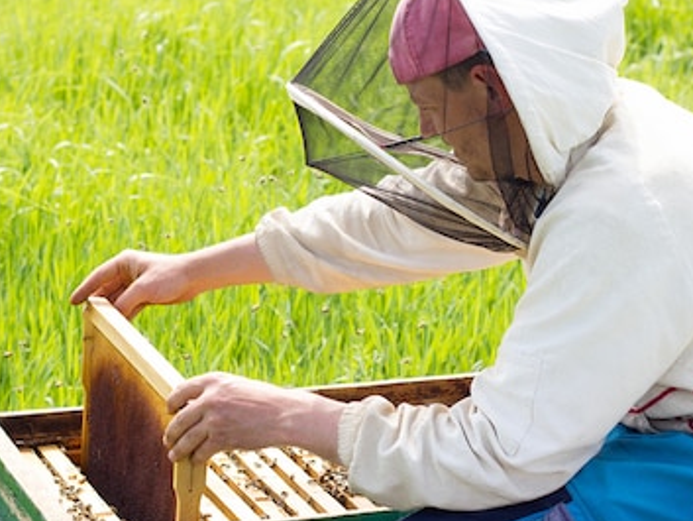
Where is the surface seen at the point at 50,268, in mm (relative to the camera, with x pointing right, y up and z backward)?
(-868, -23, -9760)

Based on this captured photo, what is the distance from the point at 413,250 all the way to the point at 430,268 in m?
0.06

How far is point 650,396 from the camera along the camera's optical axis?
17.5ft

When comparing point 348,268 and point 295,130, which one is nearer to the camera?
point 348,268

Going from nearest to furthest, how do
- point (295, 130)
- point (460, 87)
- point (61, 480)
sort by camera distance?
point (460, 87), point (61, 480), point (295, 130)

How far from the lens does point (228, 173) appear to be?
11267 millimetres

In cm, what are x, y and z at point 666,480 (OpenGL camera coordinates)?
(49, -34, -512)

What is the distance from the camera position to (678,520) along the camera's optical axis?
202 inches

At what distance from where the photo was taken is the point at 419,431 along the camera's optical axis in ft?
17.0

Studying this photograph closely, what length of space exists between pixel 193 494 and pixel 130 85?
7.86 m

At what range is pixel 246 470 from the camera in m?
6.53

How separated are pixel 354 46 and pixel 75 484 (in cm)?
105

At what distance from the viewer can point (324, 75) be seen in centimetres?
587

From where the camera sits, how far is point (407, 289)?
9966 millimetres

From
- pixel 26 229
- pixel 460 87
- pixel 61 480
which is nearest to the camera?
pixel 460 87

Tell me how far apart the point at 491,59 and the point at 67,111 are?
770 cm

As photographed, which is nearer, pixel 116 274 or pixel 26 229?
pixel 116 274

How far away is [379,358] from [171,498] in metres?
3.28

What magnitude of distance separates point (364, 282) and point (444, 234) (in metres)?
0.70

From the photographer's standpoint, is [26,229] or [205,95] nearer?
[26,229]

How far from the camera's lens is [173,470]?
5.70m

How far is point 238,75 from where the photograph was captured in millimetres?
13572

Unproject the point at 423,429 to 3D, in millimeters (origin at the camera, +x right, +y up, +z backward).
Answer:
(119, -262, -5190)
